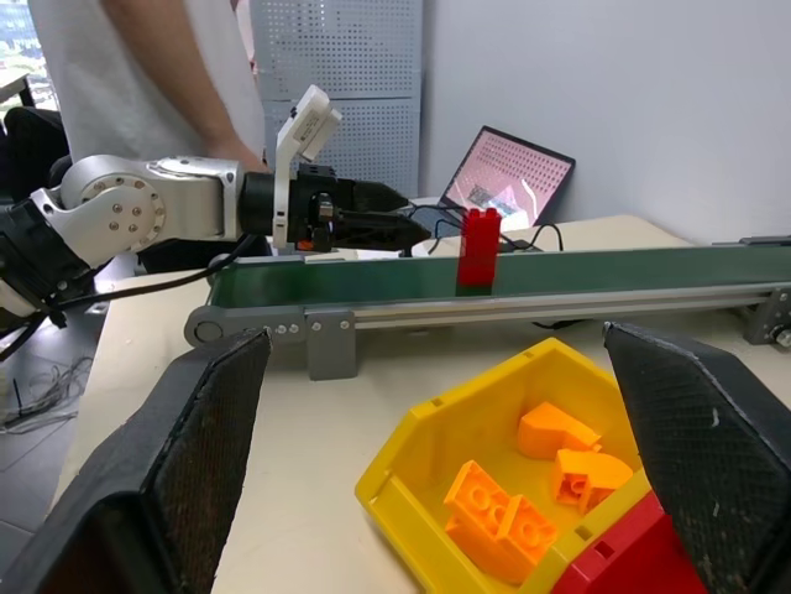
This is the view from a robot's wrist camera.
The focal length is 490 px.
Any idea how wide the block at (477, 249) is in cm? about 3.3 cm
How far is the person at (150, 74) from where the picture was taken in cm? about 65.9 cm
